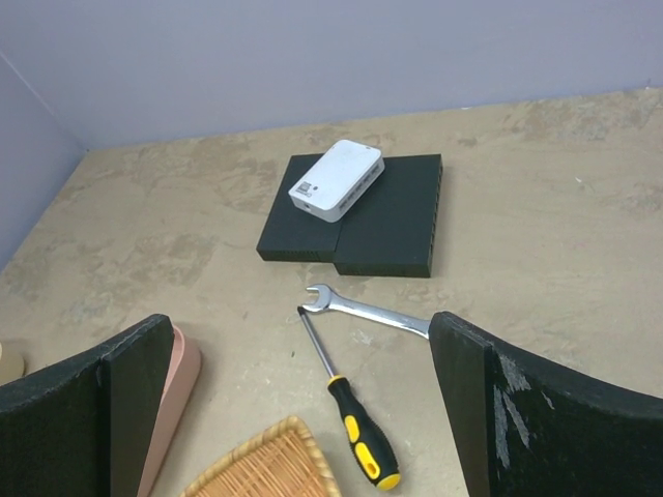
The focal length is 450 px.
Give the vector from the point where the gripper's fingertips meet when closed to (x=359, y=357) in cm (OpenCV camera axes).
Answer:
(3.7, 7.7, 28.7)

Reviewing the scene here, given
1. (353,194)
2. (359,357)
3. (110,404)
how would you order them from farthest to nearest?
(353,194) > (359,357) > (110,404)

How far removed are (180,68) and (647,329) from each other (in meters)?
0.659

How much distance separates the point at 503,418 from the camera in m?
0.096

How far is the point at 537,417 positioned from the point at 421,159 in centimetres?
47.9

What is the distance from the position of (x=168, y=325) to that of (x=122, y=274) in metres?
0.519

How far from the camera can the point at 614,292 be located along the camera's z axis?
40.6 cm

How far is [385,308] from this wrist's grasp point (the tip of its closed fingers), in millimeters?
321

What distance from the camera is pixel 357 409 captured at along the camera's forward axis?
1.257 feet

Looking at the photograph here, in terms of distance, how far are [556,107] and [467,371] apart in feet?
1.794

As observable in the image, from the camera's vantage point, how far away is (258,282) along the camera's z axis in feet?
1.729

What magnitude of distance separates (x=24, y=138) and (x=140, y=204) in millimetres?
273

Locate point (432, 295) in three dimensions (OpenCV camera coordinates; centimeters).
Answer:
(10.0, 4.7, 45.3)

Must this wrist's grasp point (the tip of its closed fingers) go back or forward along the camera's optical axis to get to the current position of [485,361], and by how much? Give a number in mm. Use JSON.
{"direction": "back", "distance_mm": 42}

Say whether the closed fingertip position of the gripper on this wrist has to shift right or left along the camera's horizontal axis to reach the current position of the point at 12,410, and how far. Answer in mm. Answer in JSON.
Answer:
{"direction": "left", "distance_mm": 40}

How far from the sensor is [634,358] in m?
0.369

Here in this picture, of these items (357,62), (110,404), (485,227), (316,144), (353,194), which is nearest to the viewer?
(110,404)

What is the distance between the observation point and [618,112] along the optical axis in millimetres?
531

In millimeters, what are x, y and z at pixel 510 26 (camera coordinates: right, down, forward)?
(202, -252, 522)

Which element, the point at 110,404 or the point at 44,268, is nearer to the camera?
the point at 110,404

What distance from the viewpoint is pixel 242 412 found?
432 mm

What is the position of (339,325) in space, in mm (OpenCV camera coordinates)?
(7, 79, 462)

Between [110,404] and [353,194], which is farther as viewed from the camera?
[353,194]

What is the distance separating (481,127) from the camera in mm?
578

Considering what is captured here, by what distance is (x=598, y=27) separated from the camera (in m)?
0.504

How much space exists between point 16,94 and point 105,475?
872mm

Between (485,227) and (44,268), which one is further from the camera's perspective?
(44,268)
